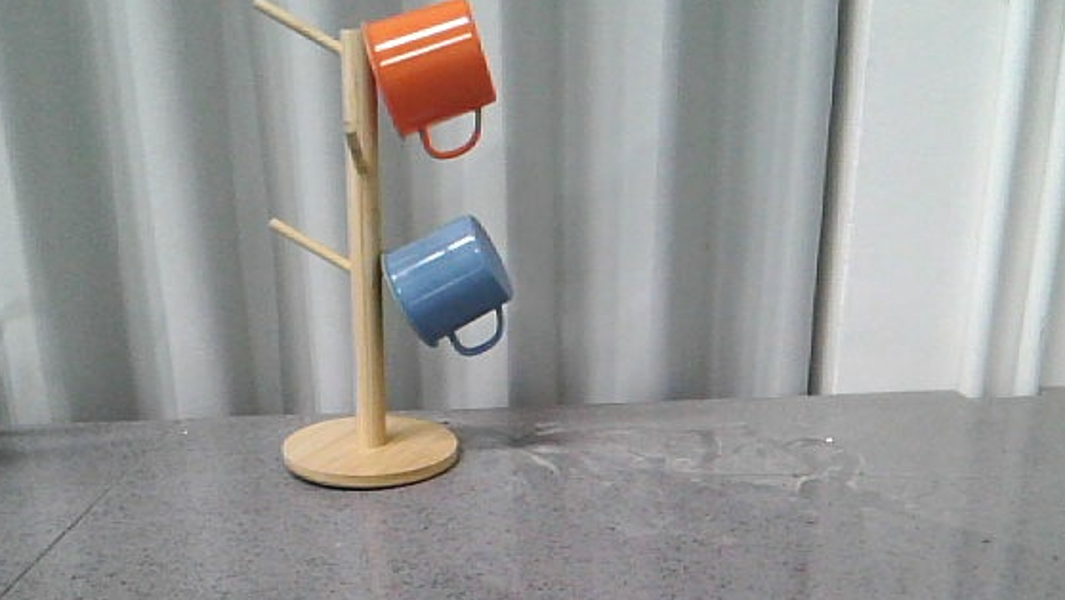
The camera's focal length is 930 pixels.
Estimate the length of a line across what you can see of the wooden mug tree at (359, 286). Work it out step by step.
Actual size ≈ 27.5 cm
Edge pixels: (343, 31), (372, 487)
Size in the image = √((372 - 343)² + (487 - 31)²) = 457 px
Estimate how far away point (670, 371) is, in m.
0.818
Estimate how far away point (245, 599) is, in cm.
47.7
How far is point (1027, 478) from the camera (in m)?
0.619
